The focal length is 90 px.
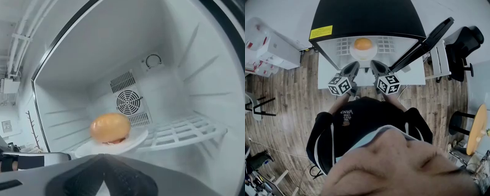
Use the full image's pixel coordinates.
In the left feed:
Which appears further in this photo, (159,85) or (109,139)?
(159,85)

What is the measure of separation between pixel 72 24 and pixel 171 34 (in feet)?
0.64

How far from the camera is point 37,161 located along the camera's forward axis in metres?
0.08

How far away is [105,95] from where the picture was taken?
1.150ft

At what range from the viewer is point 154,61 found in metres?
0.28

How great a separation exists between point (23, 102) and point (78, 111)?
310.0 cm

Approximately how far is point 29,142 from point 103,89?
3.28 metres

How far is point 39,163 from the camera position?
7.8 cm

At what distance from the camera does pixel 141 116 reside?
0.30 meters

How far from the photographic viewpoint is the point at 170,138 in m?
0.13

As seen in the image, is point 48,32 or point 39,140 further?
point 39,140

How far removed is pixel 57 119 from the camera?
0.773 feet

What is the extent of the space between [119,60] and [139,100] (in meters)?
0.14

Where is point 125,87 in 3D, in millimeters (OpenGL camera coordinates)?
(12, 34, -319)

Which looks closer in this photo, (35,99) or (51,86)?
(35,99)

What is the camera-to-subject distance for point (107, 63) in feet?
0.96

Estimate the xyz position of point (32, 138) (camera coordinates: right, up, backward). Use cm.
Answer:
(-234.8, -104.5, -161.3)
